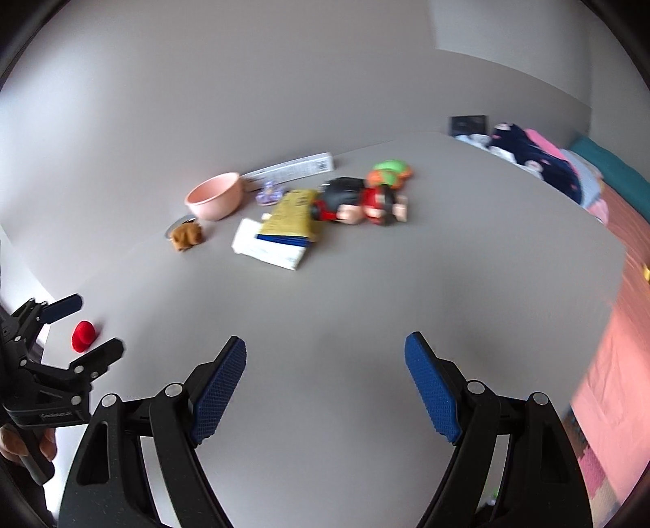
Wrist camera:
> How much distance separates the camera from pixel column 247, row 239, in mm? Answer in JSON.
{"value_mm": 259}
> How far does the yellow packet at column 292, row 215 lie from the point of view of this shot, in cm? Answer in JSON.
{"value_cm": 25}
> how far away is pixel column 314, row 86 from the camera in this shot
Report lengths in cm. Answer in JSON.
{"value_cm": 34}
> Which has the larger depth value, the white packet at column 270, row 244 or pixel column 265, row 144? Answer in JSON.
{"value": "pixel column 265, row 144"}
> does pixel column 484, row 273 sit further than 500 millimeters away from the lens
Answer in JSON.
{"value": false}
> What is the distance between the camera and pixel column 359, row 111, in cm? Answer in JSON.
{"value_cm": 41}
